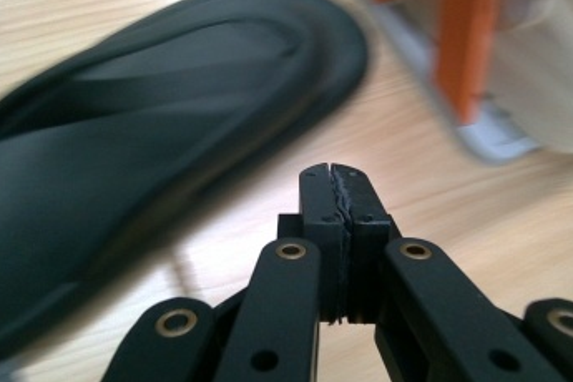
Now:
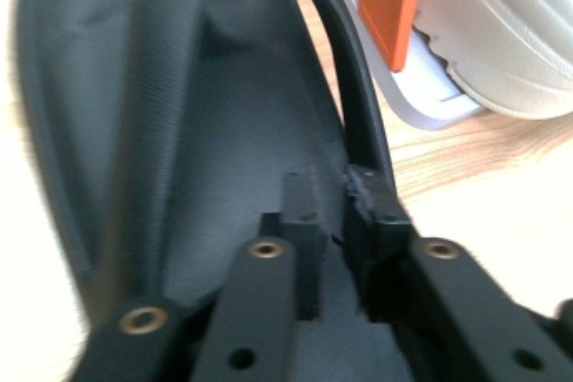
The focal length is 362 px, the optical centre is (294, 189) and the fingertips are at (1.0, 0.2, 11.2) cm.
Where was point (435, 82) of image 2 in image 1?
[498, 129]
